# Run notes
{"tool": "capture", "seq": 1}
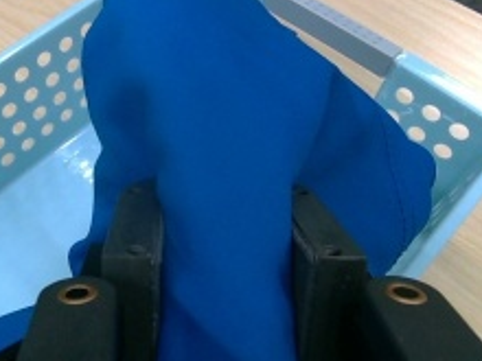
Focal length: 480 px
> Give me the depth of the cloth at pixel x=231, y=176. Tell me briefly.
The cloth at pixel x=231, y=176 sits 8.3 centimetres from the camera.
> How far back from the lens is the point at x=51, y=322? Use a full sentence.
The image puts the point at x=51, y=322 at a depth of 5.7 centimetres.
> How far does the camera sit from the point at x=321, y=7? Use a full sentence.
The distance from the camera to the point at x=321, y=7 is 25.7 centimetres.
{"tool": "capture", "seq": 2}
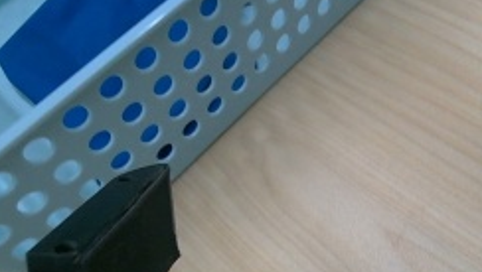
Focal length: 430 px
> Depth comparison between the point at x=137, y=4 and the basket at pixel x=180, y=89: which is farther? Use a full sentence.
Between the basket at pixel x=180, y=89 and the point at x=137, y=4, the one that lies farther from the camera is the point at x=137, y=4.
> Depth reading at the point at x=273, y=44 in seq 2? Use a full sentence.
Measured from the camera, the point at x=273, y=44 in seq 2 is 19.9 centimetres away.
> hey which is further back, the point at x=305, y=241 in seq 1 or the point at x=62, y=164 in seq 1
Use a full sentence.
When the point at x=305, y=241 in seq 1 and the point at x=62, y=164 in seq 1 are compared by camera distance, the farther is the point at x=62, y=164 in seq 1.
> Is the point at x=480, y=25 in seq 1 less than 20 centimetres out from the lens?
Nope.
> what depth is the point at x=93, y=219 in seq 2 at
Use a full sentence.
The depth of the point at x=93, y=219 in seq 2 is 7.5 centimetres.
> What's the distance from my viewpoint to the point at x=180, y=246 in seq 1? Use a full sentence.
The distance from the camera to the point at x=180, y=246 in seq 1 comes out to 7.7 centimetres.
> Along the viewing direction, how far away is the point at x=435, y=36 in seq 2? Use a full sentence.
The point at x=435, y=36 in seq 2 sits 21.4 centimetres from the camera.
